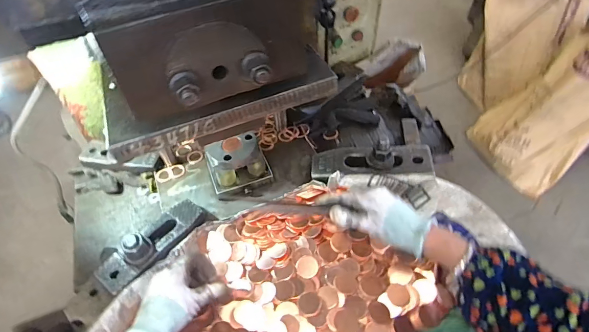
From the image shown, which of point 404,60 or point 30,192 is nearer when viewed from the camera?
point 404,60

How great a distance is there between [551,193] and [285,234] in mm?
1610

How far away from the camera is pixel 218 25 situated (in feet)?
1.196

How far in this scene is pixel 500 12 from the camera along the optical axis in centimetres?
176.8

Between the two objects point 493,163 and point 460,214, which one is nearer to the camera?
point 460,214

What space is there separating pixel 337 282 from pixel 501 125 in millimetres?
1468

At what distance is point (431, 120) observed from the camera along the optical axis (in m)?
0.763

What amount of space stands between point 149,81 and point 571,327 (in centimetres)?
47.3

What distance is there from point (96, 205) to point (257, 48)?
476 millimetres

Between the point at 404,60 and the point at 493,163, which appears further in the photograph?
the point at 493,163

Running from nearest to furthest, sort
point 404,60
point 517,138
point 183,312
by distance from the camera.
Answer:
point 183,312 < point 404,60 < point 517,138

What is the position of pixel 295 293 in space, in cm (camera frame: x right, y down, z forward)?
(0.1, 17.5, 50.0)

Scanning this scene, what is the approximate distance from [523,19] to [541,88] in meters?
0.375

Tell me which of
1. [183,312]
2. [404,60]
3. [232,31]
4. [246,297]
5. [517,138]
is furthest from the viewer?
[517,138]

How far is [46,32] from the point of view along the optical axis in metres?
0.415

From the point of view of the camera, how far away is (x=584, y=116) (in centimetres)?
149.7

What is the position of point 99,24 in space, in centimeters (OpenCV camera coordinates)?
(-18.0, -13.0, 33.7)

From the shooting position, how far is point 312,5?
733mm

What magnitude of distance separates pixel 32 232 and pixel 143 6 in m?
1.817

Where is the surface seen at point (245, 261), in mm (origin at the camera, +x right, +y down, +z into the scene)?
(-74, 142, 544)

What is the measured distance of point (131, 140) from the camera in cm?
42.4

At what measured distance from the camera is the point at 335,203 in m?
0.477

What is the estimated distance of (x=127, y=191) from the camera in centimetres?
69.4
